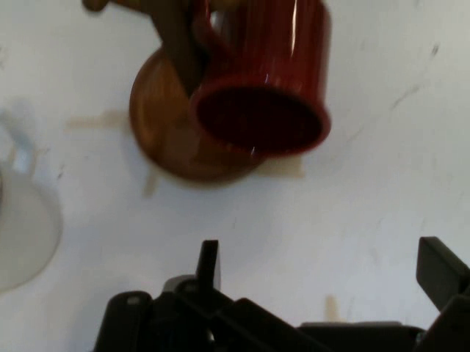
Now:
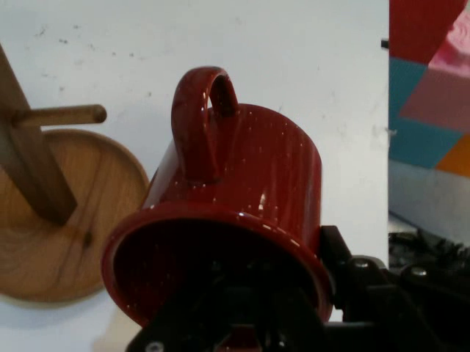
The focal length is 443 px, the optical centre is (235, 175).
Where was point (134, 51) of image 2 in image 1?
out of view
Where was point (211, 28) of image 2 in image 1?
out of view
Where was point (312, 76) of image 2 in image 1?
out of view
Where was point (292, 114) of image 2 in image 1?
out of view
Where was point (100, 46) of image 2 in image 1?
out of view
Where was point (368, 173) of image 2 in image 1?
out of view
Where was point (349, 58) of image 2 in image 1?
out of view
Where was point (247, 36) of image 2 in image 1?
out of view
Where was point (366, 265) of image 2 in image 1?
on the gripper
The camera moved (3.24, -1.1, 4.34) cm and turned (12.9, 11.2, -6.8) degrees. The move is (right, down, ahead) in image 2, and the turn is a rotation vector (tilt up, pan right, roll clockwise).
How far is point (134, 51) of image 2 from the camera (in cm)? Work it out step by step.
Same point in image 1: out of view, so can't triangulate
Estimated depth ≈ 46.2 cm
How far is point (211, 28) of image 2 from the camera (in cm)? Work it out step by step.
Same point in image 1: out of view, so can't triangulate
Estimated depth ≈ 48.9 cm
